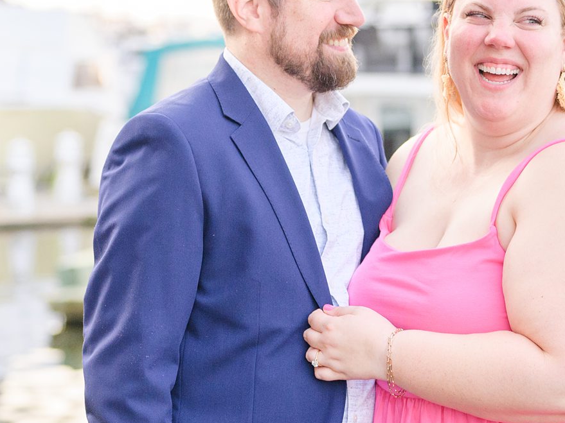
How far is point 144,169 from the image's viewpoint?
2.63 metres

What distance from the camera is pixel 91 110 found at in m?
20.2

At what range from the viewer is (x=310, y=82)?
2.82 metres

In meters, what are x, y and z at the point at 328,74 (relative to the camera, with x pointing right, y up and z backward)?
(0.10, 0.31, -2.81)

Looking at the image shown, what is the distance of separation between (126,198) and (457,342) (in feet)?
2.43

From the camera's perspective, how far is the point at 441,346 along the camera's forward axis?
258 centimetres

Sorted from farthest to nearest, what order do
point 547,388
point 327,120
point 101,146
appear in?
point 101,146 → point 327,120 → point 547,388

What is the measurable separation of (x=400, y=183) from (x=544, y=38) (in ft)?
1.96

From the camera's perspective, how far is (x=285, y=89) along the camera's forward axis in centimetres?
286

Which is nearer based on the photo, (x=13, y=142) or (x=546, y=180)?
(x=546, y=180)

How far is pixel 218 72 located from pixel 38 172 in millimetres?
17846

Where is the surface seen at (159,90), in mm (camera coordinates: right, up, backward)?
(-1237, 1219, -12716)

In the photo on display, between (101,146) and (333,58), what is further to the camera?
(101,146)

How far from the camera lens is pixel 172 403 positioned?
2.70 m

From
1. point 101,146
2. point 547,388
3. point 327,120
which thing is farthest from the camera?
point 101,146

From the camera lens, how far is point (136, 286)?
2.62 meters

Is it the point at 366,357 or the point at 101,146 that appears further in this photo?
the point at 101,146

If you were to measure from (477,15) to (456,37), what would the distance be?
70 millimetres

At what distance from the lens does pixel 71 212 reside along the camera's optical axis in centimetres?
1695

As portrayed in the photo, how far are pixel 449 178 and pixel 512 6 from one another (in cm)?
46

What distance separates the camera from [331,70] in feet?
9.21

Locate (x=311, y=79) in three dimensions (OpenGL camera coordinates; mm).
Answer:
(65, 295, -2815)

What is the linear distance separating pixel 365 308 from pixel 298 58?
56cm
